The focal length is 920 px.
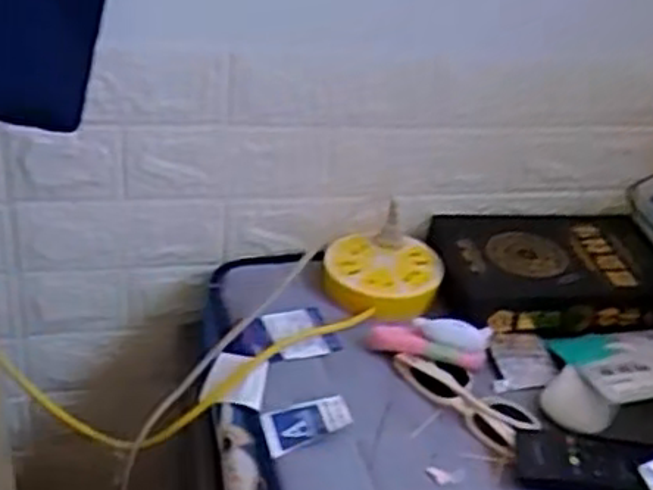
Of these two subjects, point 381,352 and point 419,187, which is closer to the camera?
point 381,352

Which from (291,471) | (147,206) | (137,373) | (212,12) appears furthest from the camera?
(137,373)

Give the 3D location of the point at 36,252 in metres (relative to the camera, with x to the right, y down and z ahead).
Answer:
(-0.284, 0.008, 0.919)

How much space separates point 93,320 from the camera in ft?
3.182

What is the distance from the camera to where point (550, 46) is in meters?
1.046

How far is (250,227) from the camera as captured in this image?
0.949 meters

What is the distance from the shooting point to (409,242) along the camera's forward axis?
96.2 centimetres

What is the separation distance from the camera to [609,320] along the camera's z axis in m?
0.880

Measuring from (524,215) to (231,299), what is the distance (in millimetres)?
332

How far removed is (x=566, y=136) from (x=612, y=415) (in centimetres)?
35.4

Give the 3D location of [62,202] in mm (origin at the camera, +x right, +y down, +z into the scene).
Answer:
(-254, -41, 902)

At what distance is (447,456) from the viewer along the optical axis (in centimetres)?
72.2

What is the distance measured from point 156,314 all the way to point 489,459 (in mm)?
415

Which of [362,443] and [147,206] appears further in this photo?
[147,206]

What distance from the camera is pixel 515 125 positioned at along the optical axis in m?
0.986

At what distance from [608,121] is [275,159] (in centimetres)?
37.1

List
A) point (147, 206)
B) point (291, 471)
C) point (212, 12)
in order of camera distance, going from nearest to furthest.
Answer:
point (291, 471) < point (212, 12) < point (147, 206)

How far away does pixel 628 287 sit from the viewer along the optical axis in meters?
0.899

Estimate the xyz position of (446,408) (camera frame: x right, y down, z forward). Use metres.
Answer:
(0.103, 0.140, 0.777)

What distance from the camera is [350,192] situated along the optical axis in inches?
37.59

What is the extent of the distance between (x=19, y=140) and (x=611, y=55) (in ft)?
2.190

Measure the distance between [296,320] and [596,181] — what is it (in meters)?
0.379
